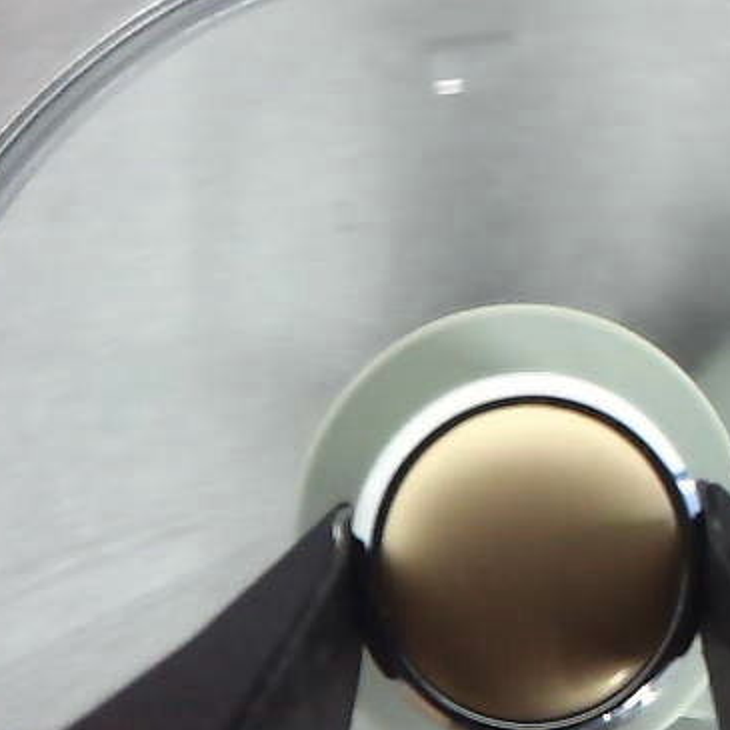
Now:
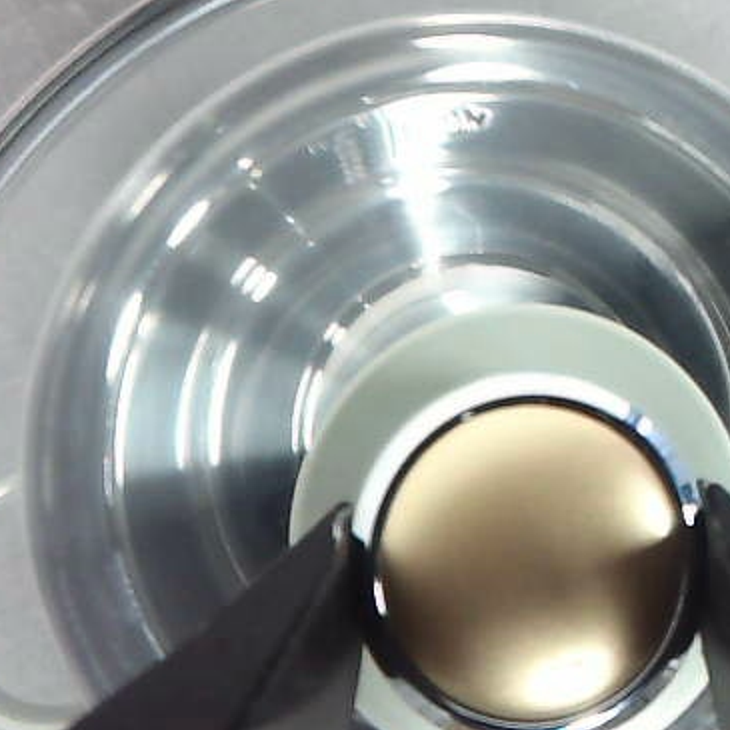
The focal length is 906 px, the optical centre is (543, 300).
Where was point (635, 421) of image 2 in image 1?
moved
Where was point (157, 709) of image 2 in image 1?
on the gripper
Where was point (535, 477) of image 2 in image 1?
moved
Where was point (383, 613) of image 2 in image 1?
moved
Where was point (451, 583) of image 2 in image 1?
moved
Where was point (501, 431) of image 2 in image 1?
moved
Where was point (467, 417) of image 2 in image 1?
moved
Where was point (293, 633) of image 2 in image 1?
on the gripper
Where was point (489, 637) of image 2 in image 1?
moved
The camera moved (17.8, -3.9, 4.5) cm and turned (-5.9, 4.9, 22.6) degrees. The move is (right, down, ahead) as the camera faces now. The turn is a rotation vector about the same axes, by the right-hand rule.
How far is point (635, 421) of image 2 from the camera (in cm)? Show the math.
Match in image 1: it moved, so can't triangulate
Estimated depth ≈ 11.9 cm
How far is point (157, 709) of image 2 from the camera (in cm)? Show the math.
Match in image 1: it moves with the camera, so can't triangulate
Estimated depth ≈ 7.8 cm
